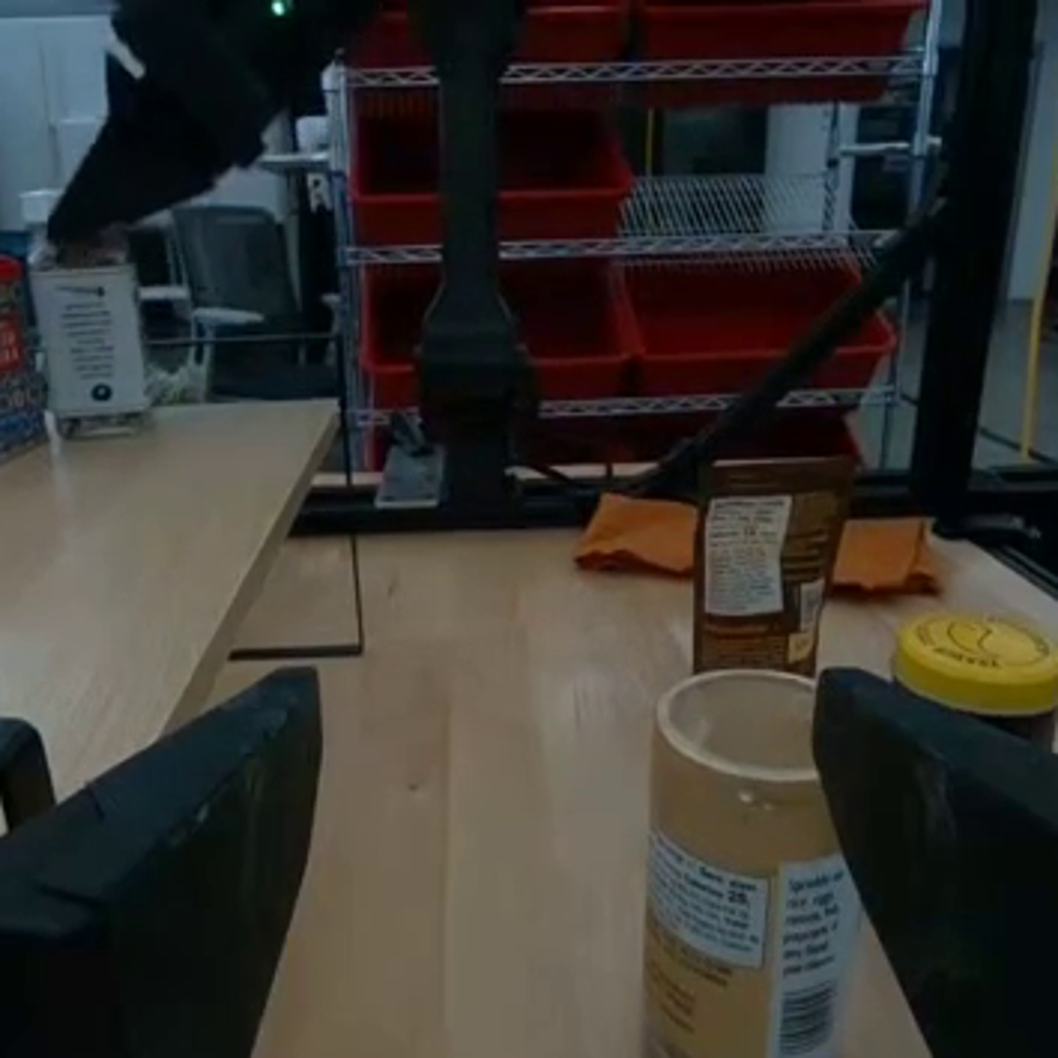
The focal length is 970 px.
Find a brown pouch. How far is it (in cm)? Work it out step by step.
Location: (772, 509)
Endpoints: (698, 559), (829, 568)
Apparent size = sqrt((829 - 698)**2 + (568 - 559)**2) = 131 px
True size ~ 6.3 cm
Distance from the camera = focal length * true size / apparent size = 970 * 6.3 / 131 = 46.6 cm
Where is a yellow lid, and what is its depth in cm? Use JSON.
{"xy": [978, 661], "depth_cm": 29.4}
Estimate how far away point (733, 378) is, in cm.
205.4
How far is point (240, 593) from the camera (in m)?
0.26
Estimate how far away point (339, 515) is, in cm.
76.2
